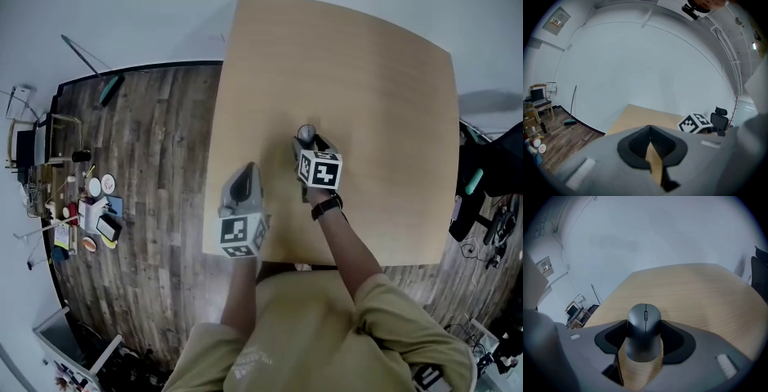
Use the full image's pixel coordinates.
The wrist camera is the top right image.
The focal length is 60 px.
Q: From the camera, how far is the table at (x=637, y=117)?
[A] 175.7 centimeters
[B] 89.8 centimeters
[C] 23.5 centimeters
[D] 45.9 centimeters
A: D
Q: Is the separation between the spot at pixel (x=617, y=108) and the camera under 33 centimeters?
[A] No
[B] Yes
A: A
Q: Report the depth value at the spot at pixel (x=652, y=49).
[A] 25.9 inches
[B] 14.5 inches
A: A
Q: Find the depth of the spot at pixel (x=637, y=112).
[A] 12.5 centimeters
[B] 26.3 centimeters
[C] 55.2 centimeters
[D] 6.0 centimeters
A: C
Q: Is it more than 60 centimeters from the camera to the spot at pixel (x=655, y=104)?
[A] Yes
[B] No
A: A
